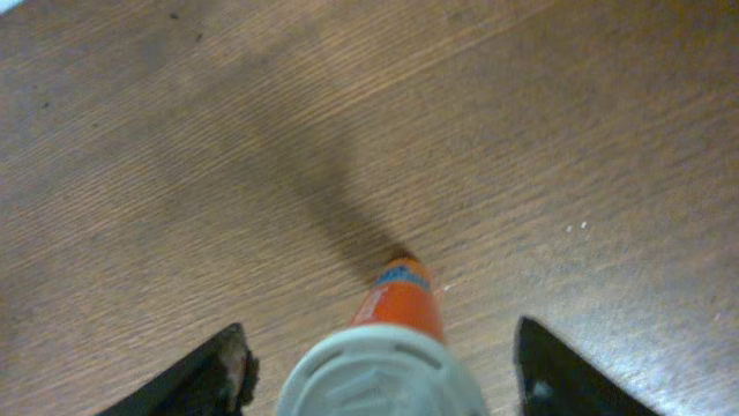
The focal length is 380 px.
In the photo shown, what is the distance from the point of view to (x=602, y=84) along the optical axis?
0.598 ft

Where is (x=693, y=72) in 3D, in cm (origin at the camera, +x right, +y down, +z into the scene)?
(15.6, -6.4, 17.7)

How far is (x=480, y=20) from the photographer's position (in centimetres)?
19.1

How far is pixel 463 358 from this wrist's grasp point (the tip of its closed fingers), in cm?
11.2

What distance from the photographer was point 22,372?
0.220 metres

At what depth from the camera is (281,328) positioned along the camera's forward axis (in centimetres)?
19.9

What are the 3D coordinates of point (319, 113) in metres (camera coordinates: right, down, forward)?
(-0.025, -0.050, 0.201)

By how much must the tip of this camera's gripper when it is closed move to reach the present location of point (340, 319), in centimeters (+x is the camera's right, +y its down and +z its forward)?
(-1.3, 2.4, 10.0)

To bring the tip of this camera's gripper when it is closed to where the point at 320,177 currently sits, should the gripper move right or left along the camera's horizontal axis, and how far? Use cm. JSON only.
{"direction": "left", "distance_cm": 2.4}

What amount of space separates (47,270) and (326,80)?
0.651ft

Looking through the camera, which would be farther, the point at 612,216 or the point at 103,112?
the point at 103,112

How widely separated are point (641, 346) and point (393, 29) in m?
0.198

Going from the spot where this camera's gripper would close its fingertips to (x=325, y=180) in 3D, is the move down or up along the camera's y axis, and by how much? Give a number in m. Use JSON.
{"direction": "up", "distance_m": 0.049}

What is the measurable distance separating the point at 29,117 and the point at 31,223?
2.53 inches

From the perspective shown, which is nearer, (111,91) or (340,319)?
(340,319)

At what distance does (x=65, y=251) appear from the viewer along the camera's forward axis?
21.8 centimetres

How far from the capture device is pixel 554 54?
7.31 inches

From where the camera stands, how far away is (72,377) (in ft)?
0.706

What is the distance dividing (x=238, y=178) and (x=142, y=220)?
0.204 ft

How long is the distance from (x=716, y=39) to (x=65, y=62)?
349 mm

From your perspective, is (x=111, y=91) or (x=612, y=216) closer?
(x=612, y=216)

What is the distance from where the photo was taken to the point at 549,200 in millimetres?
183

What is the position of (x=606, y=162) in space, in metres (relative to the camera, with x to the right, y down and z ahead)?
(0.117, -0.022, 0.181)

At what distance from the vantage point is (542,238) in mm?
183

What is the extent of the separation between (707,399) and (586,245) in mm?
87
